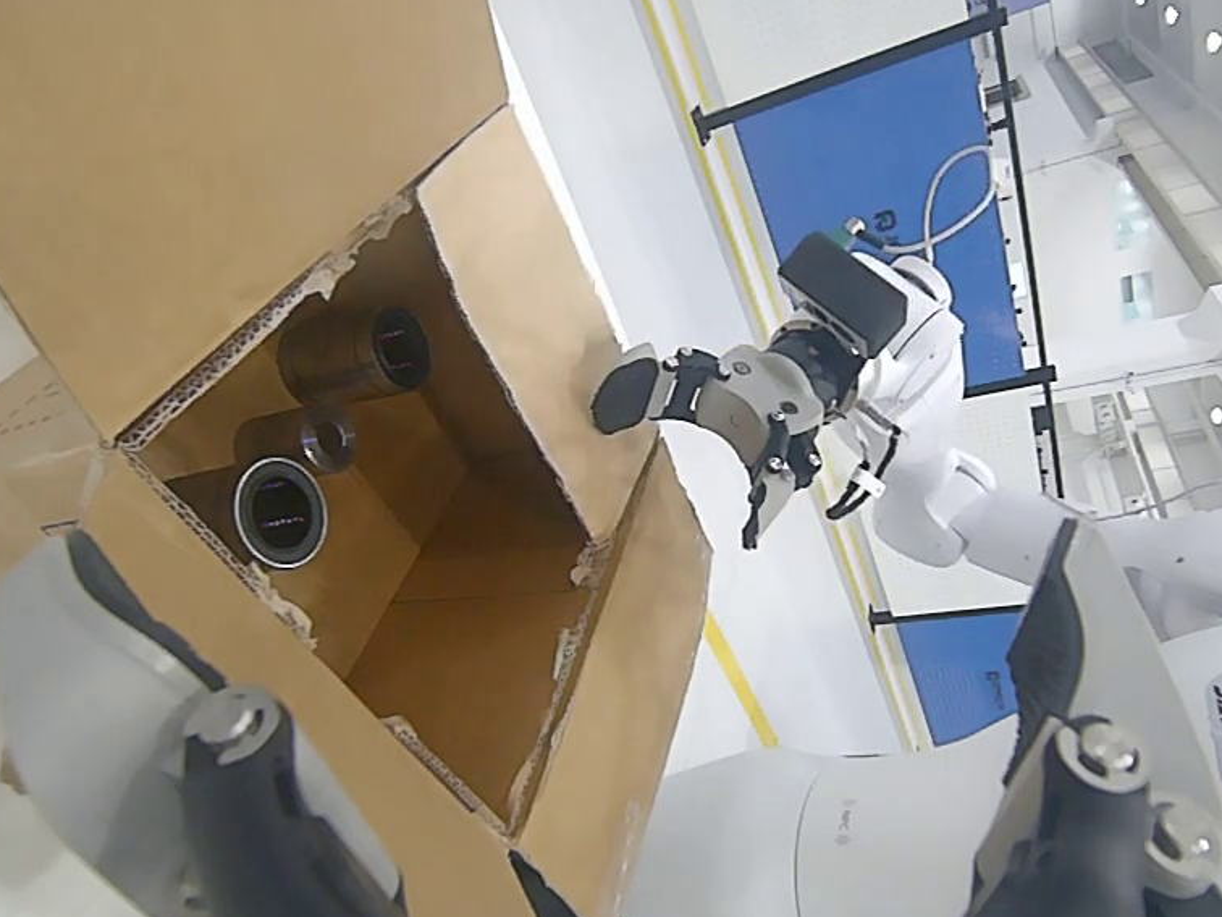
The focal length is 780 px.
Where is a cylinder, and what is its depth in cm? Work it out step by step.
Pixel: (338, 353)
Opposite edges: (278, 355), (429, 355)
Apparent size = 429 - 278 = 151 px
True size ≈ 8.3 cm
Distance from the camera = focal length × true size / apparent size = 780 × 8.3 / 151 = 42.9 cm
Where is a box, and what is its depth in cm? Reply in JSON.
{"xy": [209, 97], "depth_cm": 21.8}
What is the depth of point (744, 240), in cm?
319.8
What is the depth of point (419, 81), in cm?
32.3
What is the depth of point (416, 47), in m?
0.319
